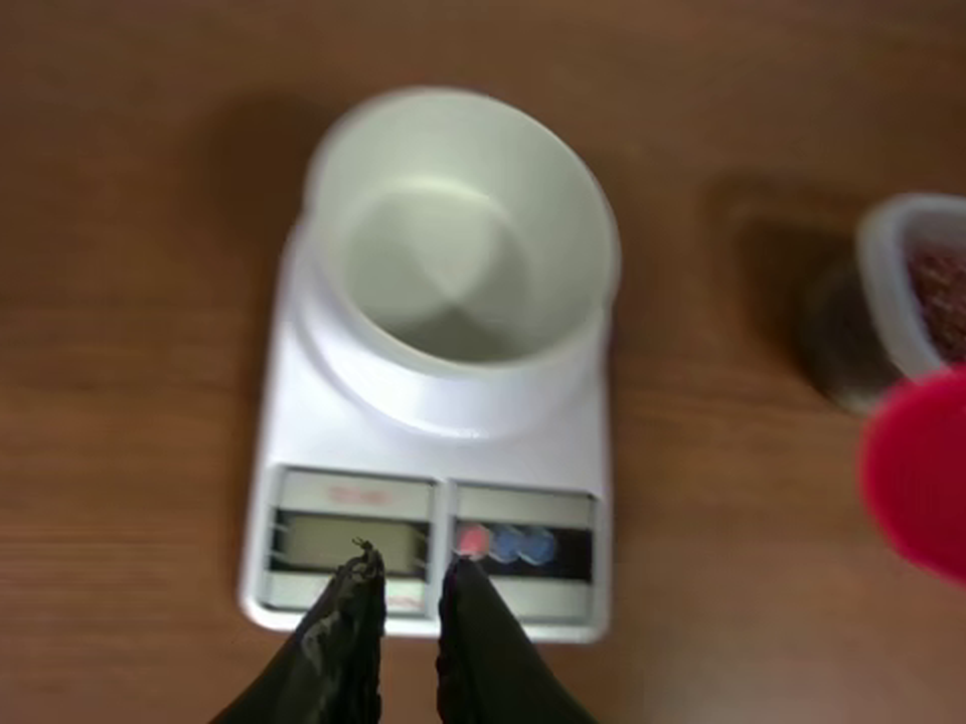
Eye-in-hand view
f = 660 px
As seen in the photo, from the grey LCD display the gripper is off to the right.
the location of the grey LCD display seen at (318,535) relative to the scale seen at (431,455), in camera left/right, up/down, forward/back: 4.5 centimeters to the left, 3.0 centimeters down and 1.8 centimeters back
